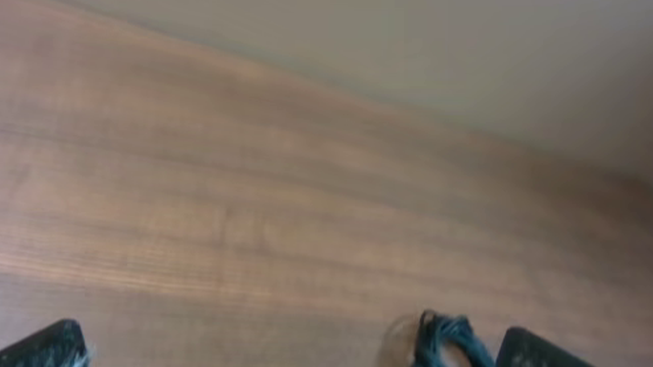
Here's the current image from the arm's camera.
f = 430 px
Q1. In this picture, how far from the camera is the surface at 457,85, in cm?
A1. Somewhere near 69.5 centimetres.

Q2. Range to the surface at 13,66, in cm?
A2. Depth: 39.7 centimetres.

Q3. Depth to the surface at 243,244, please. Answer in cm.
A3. Roughly 36.8 centimetres.

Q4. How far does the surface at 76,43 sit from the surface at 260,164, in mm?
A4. 250 millimetres

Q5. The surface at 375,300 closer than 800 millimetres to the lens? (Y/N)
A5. Y.

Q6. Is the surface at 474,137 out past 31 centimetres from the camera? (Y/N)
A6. Y.

